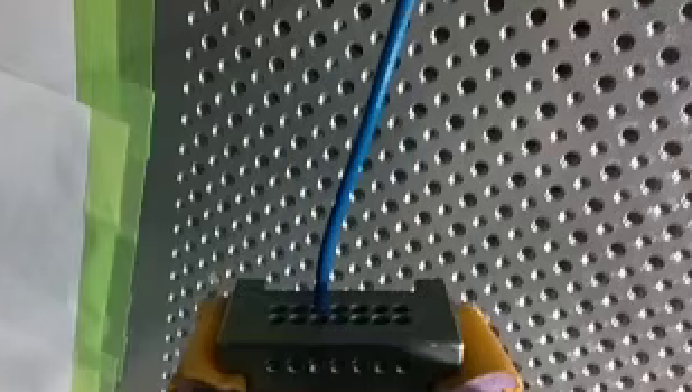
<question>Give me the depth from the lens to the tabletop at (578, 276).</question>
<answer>approximately 37.3 centimeters</answer>
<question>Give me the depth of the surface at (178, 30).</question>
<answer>approximately 37.5 centimeters</answer>
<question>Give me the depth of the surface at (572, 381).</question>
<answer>approximately 40.7 centimeters</answer>
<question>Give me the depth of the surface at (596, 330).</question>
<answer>approximately 38.7 centimeters</answer>
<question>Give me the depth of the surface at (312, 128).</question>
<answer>approximately 37.8 centimeters</answer>
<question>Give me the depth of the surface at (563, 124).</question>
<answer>approximately 33.6 centimeters</answer>
